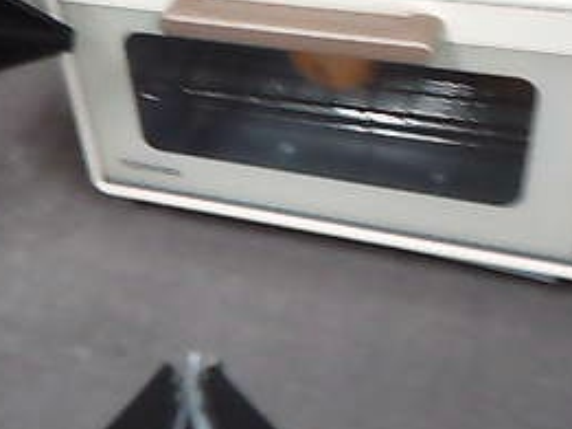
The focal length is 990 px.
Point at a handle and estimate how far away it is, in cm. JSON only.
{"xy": [378, 36], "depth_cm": 45.0}
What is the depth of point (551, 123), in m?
0.477
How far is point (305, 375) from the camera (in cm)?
54.7
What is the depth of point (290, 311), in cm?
58.1
